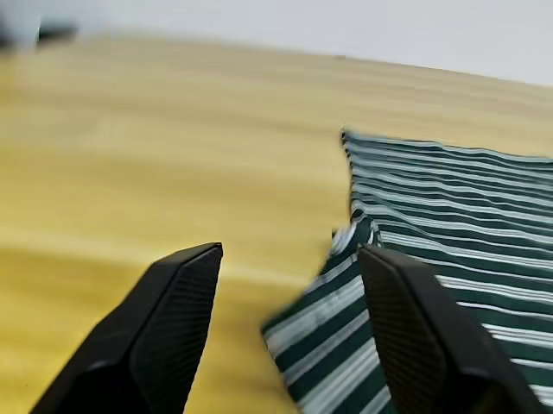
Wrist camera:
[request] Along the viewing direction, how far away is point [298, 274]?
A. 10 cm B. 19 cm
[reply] B
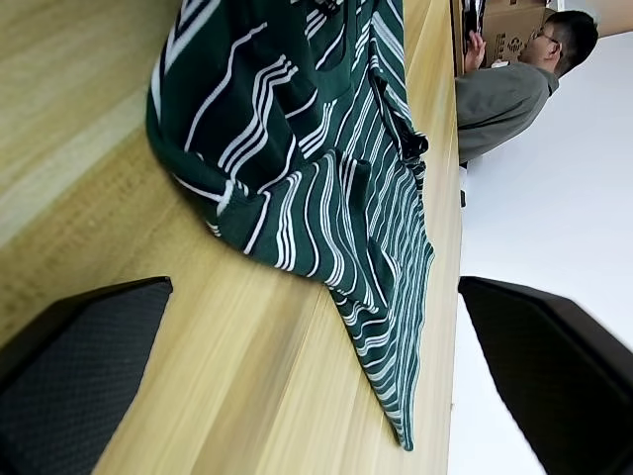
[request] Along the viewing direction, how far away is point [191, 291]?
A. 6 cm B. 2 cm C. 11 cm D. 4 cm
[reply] C
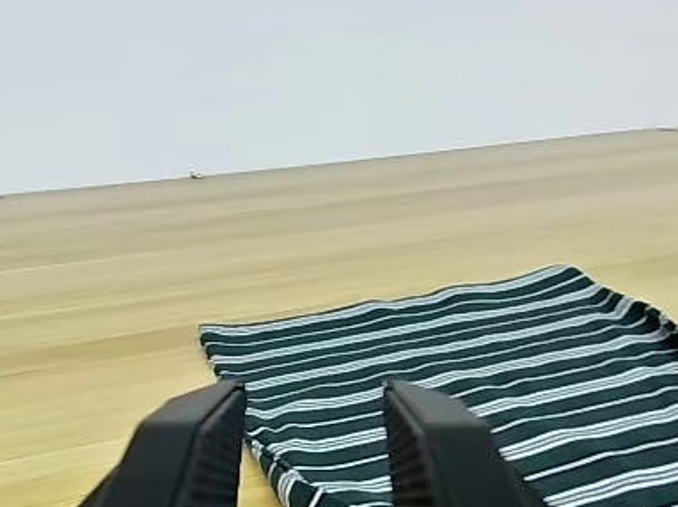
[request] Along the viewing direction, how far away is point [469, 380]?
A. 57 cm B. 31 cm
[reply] B
